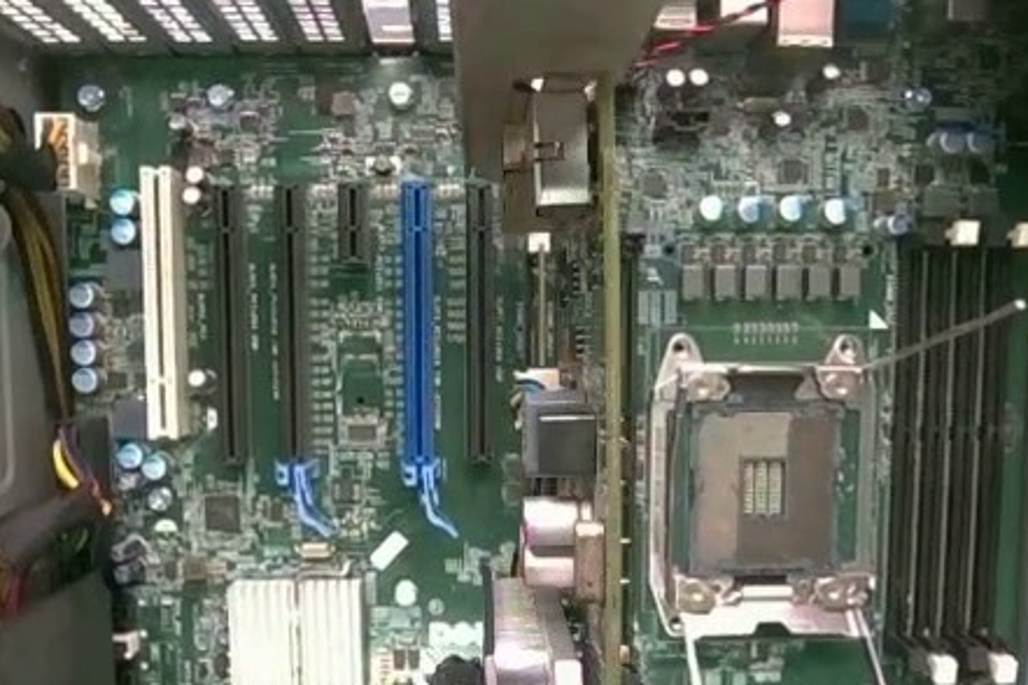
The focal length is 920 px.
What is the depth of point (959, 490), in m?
0.309
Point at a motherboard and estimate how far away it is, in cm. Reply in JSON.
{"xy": [320, 343], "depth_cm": 30.5}
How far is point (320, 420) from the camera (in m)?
0.307
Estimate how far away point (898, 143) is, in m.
0.304
